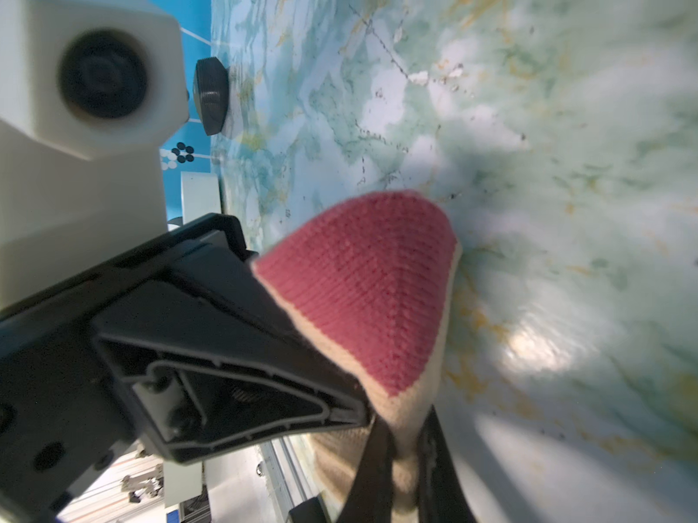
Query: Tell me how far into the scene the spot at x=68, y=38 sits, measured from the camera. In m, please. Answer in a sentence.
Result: From the lens, the spot at x=68, y=38 is about 0.066 m away.
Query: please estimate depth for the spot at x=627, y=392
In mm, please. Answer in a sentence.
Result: The spot at x=627, y=392 lies at roughly 52 mm from the camera.
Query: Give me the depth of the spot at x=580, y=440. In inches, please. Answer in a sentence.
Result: Along the camera's viewing axis, the spot at x=580, y=440 is 2.4 in out.
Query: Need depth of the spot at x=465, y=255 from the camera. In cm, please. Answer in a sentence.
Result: The spot at x=465, y=255 lies at roughly 8.6 cm from the camera.
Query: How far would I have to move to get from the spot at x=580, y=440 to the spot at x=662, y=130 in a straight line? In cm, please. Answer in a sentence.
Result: Between the spot at x=580, y=440 and the spot at x=662, y=130, the distance is 6.4 cm.
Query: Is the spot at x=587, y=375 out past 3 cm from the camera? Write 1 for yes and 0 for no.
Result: 1
